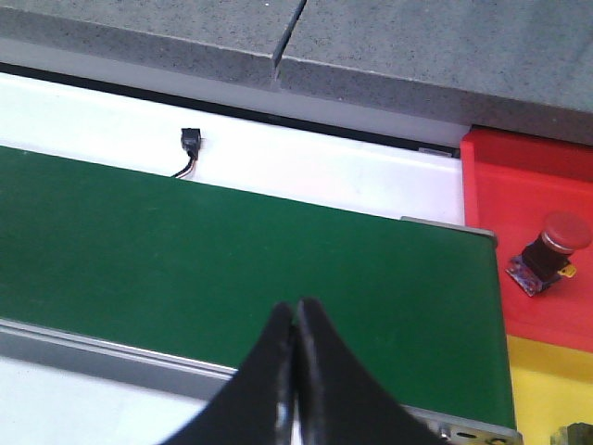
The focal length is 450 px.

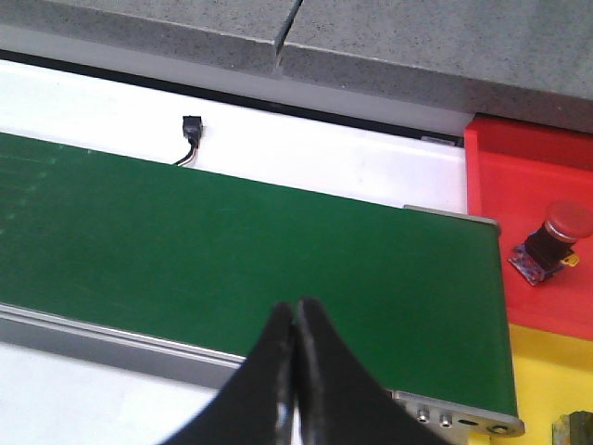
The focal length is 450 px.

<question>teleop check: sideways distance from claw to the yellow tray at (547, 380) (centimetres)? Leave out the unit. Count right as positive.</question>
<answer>+19.2</answer>
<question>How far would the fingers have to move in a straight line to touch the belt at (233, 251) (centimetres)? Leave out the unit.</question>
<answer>22.3</answer>
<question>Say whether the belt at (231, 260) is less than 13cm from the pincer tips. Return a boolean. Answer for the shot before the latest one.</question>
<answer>false</answer>
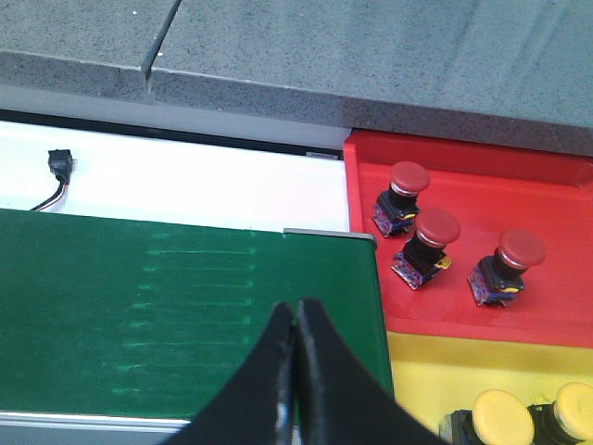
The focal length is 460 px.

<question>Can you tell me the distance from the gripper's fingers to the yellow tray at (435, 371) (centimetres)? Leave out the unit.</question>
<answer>30.5</answer>
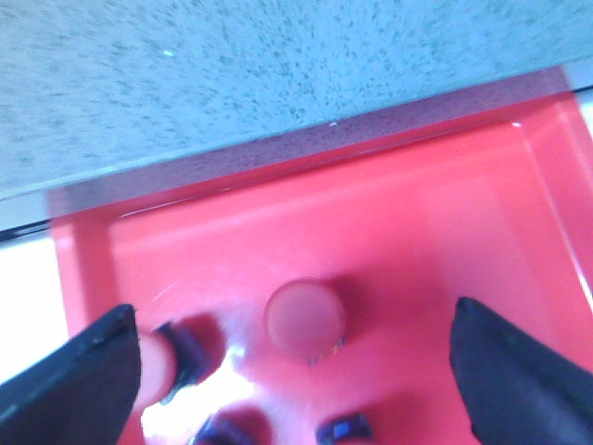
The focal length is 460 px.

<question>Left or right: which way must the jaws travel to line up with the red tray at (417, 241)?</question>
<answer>right</answer>
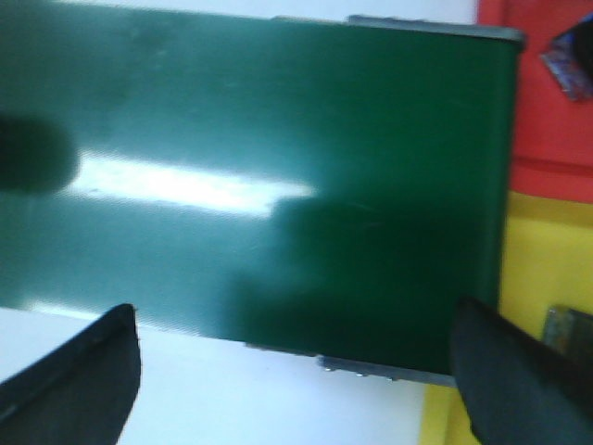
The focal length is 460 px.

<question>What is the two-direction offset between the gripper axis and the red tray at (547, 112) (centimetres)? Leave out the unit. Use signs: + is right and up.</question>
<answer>+14.1, +3.1</answer>
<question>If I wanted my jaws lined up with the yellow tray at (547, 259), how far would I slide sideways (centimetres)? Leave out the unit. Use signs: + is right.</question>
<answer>+14.1</answer>
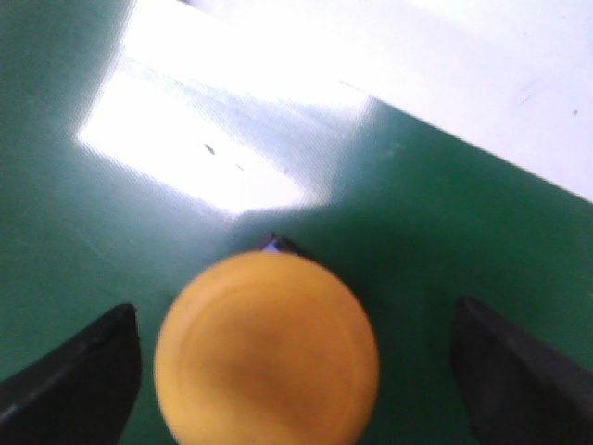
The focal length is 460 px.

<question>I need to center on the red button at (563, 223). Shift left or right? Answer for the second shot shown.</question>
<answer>right</answer>
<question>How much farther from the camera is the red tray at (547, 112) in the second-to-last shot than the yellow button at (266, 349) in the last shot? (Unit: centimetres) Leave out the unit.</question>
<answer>17.3</answer>
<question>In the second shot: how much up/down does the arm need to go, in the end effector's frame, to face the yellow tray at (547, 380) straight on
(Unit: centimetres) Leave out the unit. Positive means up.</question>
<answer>-17.7</answer>
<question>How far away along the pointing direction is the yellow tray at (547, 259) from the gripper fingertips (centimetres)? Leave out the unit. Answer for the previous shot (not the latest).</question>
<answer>14.0</answer>
